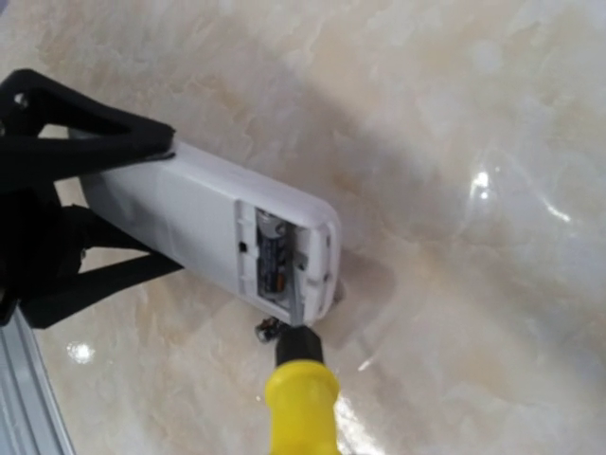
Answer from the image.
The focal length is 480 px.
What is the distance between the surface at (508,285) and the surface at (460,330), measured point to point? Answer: around 25 mm
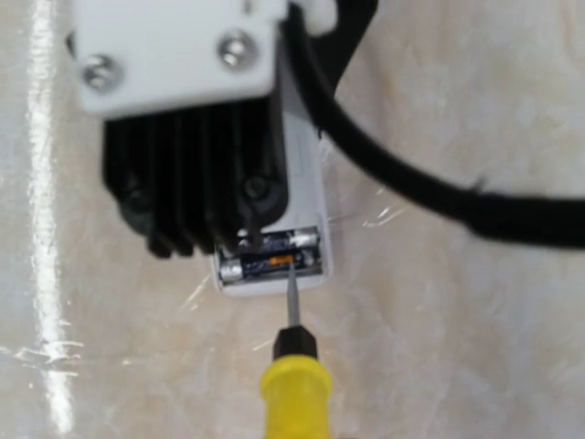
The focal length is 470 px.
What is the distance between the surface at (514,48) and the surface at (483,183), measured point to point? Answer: around 81 mm
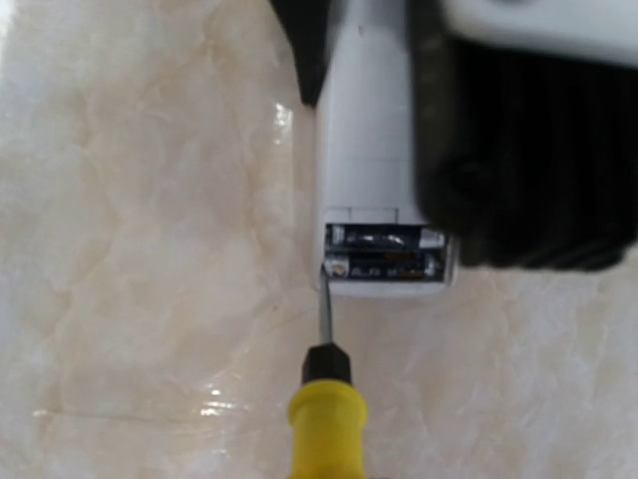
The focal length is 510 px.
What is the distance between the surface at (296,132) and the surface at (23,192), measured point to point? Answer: around 97 mm
